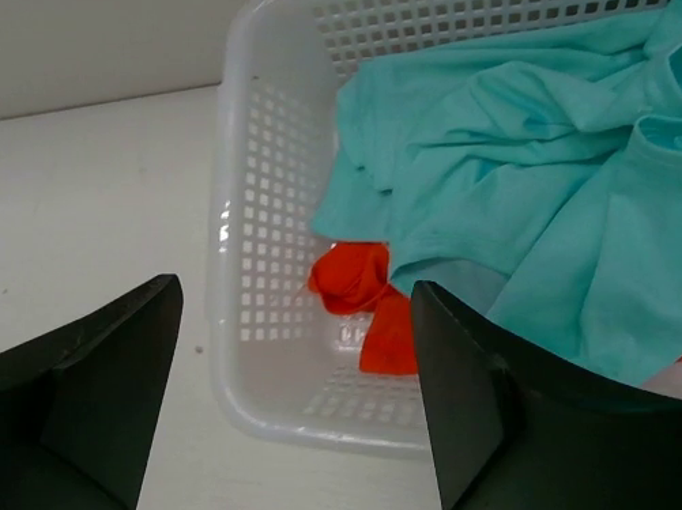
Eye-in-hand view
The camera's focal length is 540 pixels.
Prompt: Which way is the teal t-shirt at (534, 187), left or right of the gripper jaws?
Response: Right

Prompt: gripper to the orange-red t-shirt at (360, 295): go left or go right?
Response: Right

Prompt: remaining gripper advance to the basket at (249, 242)?
Response: 11.9 cm

Prompt: Tell me the sideways offset of the basket at (249, 242) relative to the end effector.
Response: Left by 3.5 cm

Prompt: How far away does the teal t-shirt at (534, 187) sit from the point where this was shot?
Response: 31.7 cm

